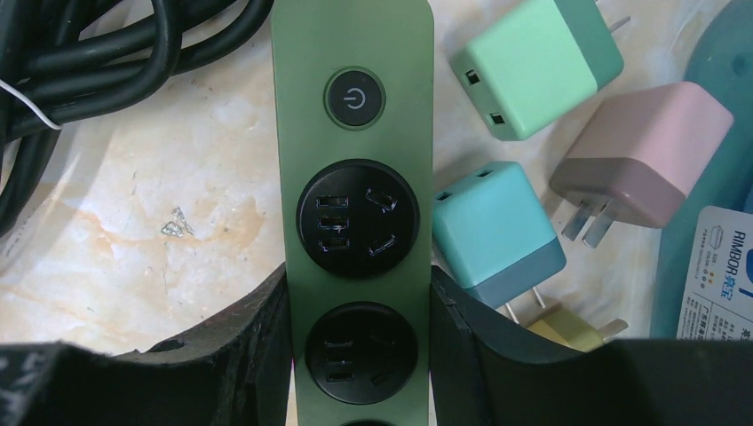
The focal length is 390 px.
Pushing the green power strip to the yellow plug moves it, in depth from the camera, farther
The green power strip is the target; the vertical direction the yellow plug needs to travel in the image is up.
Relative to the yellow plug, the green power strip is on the left in the image.
